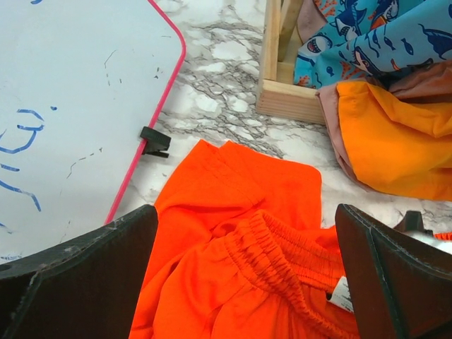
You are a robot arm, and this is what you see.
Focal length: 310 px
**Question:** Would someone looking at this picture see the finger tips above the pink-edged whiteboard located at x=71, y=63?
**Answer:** No.

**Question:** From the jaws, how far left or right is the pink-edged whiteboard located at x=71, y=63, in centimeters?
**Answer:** Left by 16.3 cm.

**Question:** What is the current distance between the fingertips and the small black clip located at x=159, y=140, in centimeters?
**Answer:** ~21.3 cm.

